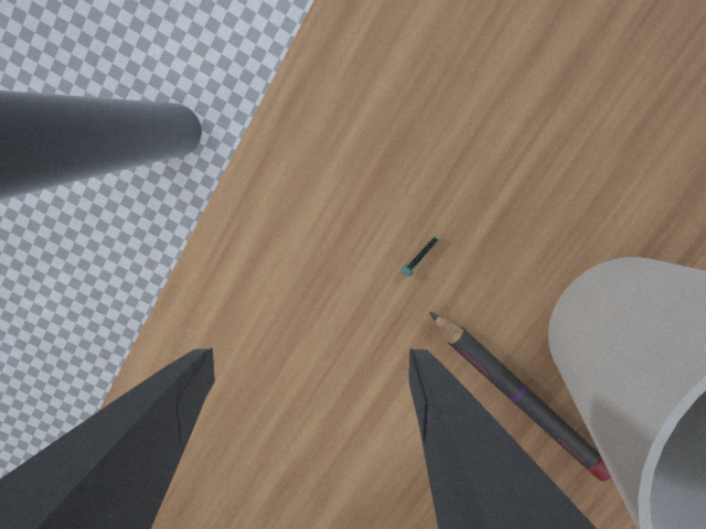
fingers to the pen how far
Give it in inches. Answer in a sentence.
It measures 4.9 inches.

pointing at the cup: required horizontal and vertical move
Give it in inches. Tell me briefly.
Just 3.5 inches to the right and 0.2 inches down.

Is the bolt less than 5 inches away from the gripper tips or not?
Yes

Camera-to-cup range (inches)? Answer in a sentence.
Its depth is about 5.5 inches.

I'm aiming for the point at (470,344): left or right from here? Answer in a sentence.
That's right.

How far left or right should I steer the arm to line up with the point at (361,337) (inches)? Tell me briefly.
Roughly 0.6 inches to the right.

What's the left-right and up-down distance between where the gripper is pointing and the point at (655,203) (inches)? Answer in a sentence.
The move is 5.3 inches to the right and 1.3 inches up.

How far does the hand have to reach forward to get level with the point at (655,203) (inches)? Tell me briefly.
Still 3.2 inches.

